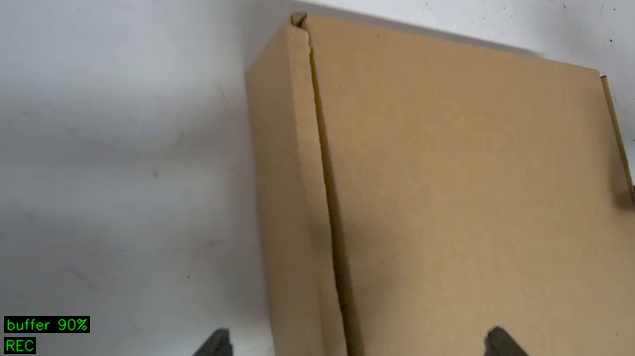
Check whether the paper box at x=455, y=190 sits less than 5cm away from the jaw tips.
nope
